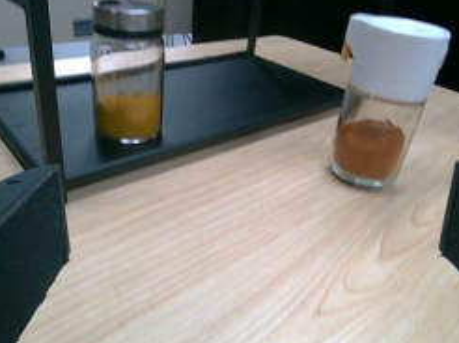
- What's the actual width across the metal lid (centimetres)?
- 2.8 cm
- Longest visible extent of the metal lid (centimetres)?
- 5.8 cm
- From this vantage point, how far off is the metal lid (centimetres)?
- 33.5 cm
